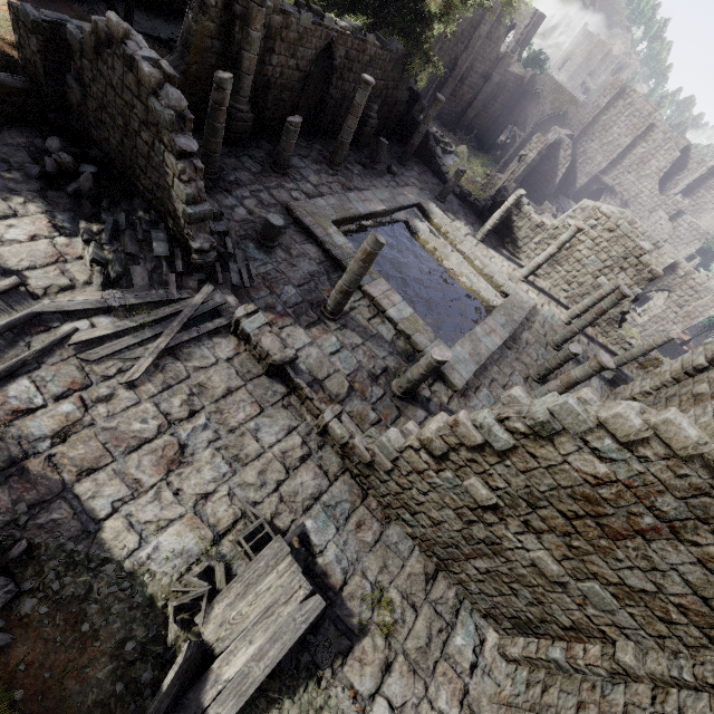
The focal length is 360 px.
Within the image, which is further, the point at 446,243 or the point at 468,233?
the point at 468,233

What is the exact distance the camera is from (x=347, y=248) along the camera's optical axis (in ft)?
46.0

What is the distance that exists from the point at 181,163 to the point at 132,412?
19.0 ft

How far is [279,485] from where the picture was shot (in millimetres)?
8180

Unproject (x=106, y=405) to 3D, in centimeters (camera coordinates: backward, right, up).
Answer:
(-739, -519, -101)

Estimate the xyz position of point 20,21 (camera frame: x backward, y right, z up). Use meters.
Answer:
(-9.03, -8.51, 8.48)

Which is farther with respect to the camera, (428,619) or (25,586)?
(428,619)

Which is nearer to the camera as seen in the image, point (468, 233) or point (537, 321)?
point (537, 321)

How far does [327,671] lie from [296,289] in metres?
9.70

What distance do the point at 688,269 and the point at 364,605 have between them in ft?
113

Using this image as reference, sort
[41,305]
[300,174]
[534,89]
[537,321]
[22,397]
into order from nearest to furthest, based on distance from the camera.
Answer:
[22,397], [41,305], [300,174], [537,321], [534,89]

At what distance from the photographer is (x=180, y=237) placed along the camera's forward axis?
959 centimetres

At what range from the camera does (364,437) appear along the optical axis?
29.3 feet

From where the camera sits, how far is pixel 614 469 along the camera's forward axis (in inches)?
201

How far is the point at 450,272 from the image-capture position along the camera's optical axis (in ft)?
59.5

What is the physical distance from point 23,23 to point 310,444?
12.8 meters

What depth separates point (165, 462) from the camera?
7.36 m

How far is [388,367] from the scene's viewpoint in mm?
11898

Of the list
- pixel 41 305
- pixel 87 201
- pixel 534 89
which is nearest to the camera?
pixel 41 305

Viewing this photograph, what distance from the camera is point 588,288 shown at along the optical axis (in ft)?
70.4

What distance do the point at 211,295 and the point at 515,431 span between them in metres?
8.24

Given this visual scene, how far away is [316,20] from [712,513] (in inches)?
745

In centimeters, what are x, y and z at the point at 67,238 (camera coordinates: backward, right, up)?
(-905, -734, 301)
